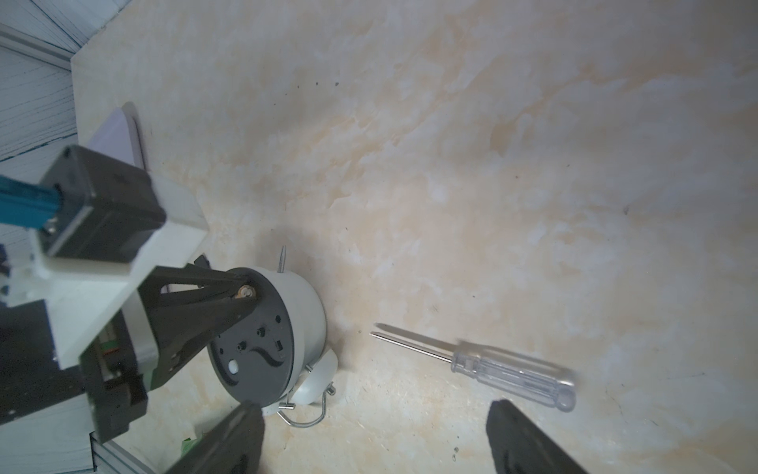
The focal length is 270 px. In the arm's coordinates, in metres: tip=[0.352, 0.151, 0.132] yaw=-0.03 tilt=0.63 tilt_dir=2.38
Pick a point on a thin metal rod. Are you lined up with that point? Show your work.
Thin metal rod: pixel (383, 336)
Where the gripper would land if lowered straight down: (458, 313)
Gap right in the picture ≈ -0.061 m
Gap up in the picture ≈ -0.026 m
Picture right, in the arm's axes = (cos(yaw), sin(yaw)) = (cos(-0.03), sin(-0.03)) = (1.000, -0.030)
Picture up, in the arm's axes = (-sin(yaw), cos(yaw)) = (0.030, 1.000)
Move = gap right × picture right + gap up × picture up = -0.061 × (1.000, -0.030) + (-0.026) × (0.030, 1.000) = (-0.062, -0.024) m
New position = tip + move = (0.352, 0.151) + (-0.062, -0.024) = (0.290, 0.127) m
Length of the move = √((-0.062)² + (-0.024)²) = 0.066 m
Lined up (within 0.02 m)? 0.066 ≥ 0.02, so no
